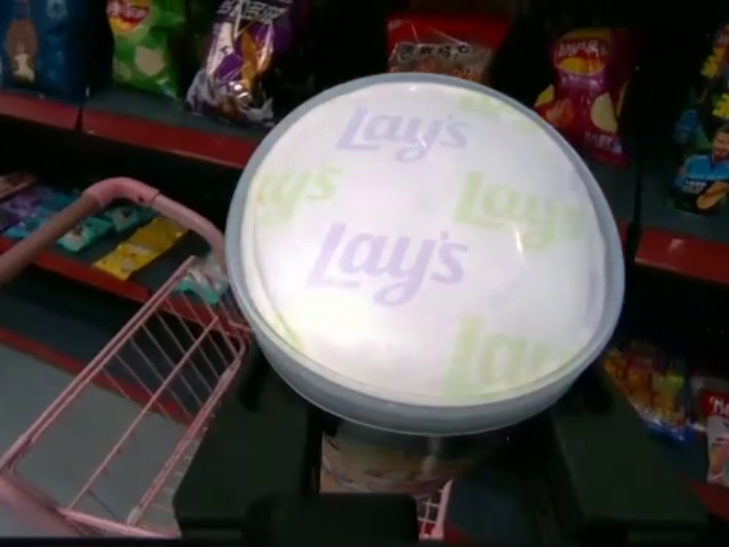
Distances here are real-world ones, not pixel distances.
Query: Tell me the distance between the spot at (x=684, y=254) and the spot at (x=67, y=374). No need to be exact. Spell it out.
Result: one hundred sixty-one centimetres
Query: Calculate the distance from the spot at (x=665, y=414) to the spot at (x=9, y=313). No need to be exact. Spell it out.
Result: one hundred seventy-two centimetres
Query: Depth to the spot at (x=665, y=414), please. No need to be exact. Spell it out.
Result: eighty centimetres
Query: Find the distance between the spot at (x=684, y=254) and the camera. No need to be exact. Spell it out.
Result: fifty-six centimetres
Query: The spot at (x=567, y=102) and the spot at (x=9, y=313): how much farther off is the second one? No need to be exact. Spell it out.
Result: eighty-one centimetres
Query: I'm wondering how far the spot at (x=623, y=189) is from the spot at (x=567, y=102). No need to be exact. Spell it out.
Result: fifteen centimetres
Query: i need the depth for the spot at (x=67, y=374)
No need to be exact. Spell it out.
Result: one hundred fifty centimetres
